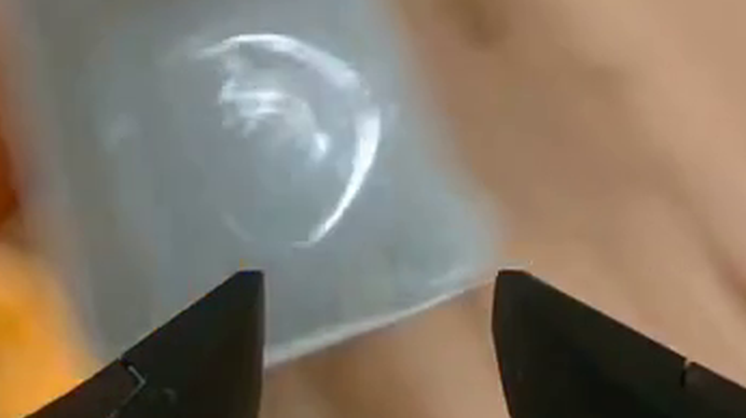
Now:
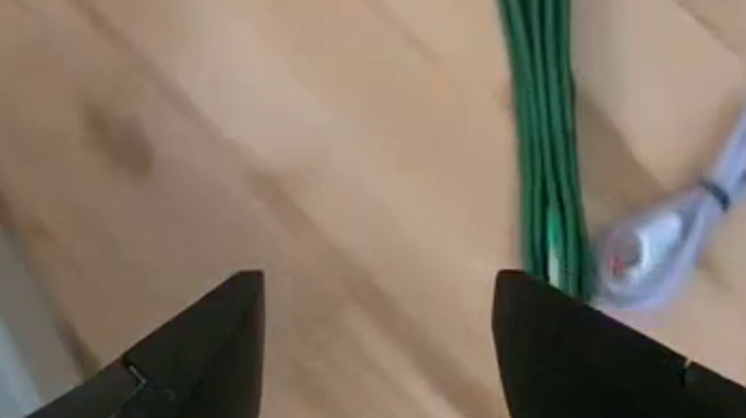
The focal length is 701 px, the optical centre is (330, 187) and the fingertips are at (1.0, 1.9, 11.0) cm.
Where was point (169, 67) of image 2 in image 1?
out of view
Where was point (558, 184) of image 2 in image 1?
out of view
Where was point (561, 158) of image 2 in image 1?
out of view
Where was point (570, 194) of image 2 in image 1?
out of view
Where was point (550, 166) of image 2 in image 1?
out of view
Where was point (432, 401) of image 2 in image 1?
[711, 289]
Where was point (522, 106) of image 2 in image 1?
out of view
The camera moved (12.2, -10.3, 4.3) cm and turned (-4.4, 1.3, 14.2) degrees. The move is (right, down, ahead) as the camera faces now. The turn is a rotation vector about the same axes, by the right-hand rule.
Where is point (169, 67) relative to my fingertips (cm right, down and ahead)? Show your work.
Match in image 1: out of view, so can't triangulate
Estimated depth ≈ 29.1 cm
Right of the camera = (x - centre x) × depth / focal length = (169 - 330) × 29.1 / 701 = -6.7 cm
Down from the camera = (y - centre y) × depth / focal length = (67 - 187) × 29.1 / 701 = -5.0 cm
From the fingertips = (right, down, depth) - fingertips = (-6.7, -5.0, 29.1) - (1.0, 1.9, 11.0) = (-7.7, -6.9, 18.1) cm
Is that point where the fingertips would close? no
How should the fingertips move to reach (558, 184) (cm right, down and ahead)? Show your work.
Match in image 1: out of view, so can't triangulate
Estimated depth ≈ 25.9 cm
Right of the camera = (x - centre x) × depth / focal length = (558 - 330) × 25.9 / 701 = 8.4 cm
Down from the camera = (y - centre y) × depth / focal length = (184 - 187) × 25.9 / 701 = -0.1 cm
From the fingertips = (right, down, depth) - fingertips = (8.4, -0.1, 25.9) - (1.0, 1.9, 11.0) = (7.4, -2.0, 14.9) cm
Is that point where the fingertips would close? no
